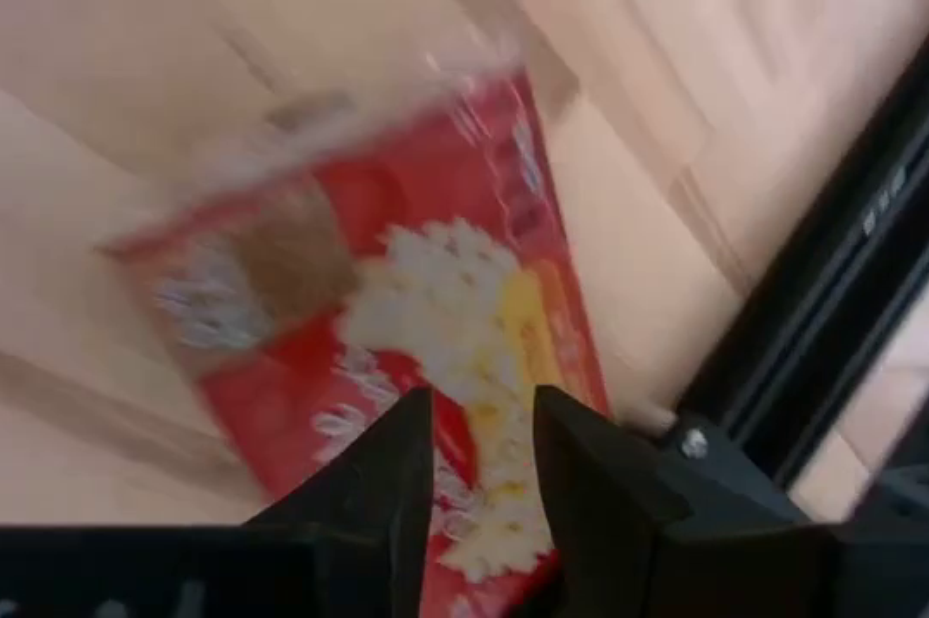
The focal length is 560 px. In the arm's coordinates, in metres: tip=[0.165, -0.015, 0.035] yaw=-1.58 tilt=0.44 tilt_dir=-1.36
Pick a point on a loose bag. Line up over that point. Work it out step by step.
Loose bag: at (406, 282)
Spot straight below the gripper: (426, 355)
Offset right in the picture ≈ -0.004 m
Offset up in the picture ≈ 0.019 m
Picture right, in the arm's axes = (cos(yaw), sin(yaw)) = (cos(-1.58), sin(-1.58)) = (-0.009, -1.000)
Picture up, in the arm's axes = (-sin(yaw), cos(yaw)) = (1.000, -0.009)
Move = offset right * picture right + offset up * picture up = -0.004 * (-0.009, -1.000) + 0.019 * (1.000, -0.009) = (0.019, 0.004) m
Goal = tip + move = (0.165, -0.015) + (0.019, 0.004) = (0.184, -0.011) m
Length of the move = sqrt(0.019^2 + 0.004^2) = 0.019 m
Lined up before the move (within 0.02 m)? 0.019 < 0.02, so yes
